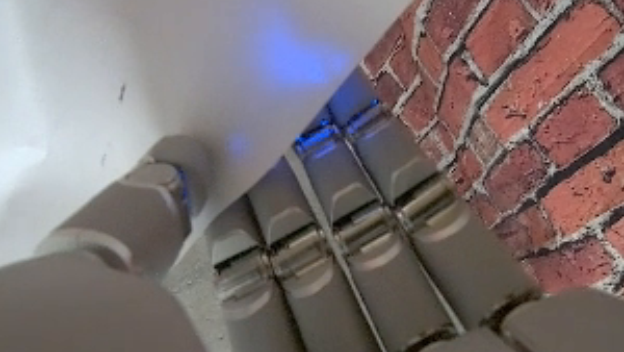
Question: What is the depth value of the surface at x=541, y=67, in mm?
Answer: The camera is 545 millimetres from the surface at x=541, y=67.

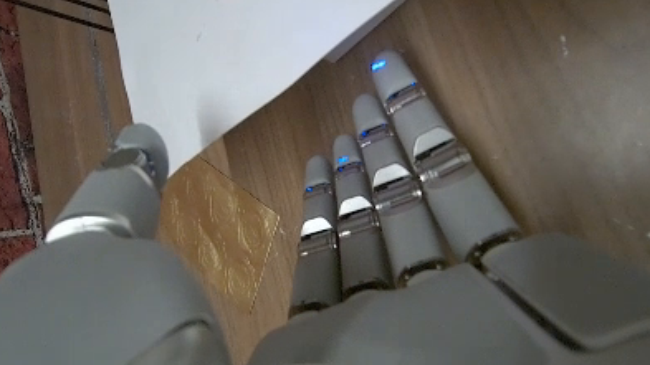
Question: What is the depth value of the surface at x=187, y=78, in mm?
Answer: The camera is 174 millimetres from the surface at x=187, y=78.

